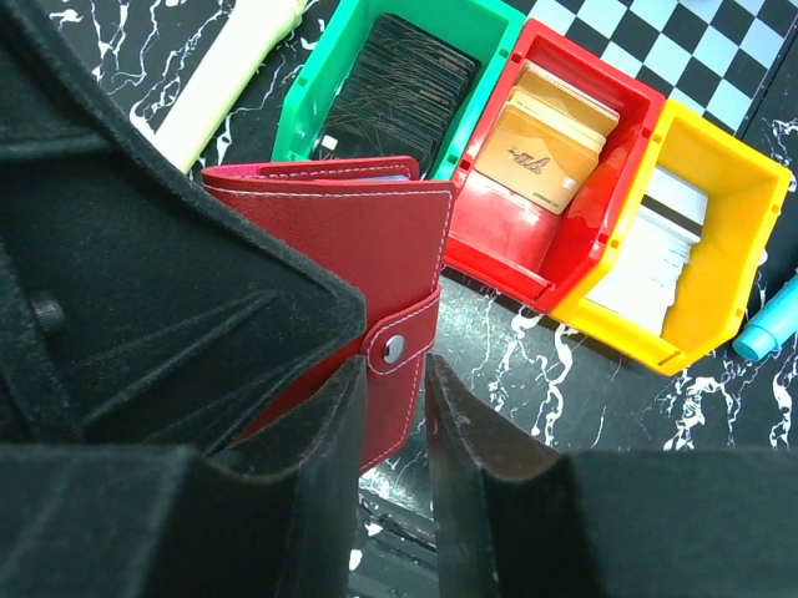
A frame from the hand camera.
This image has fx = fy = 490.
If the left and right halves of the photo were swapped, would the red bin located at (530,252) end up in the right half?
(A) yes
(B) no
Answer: B
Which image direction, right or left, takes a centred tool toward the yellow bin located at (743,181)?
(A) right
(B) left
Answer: A
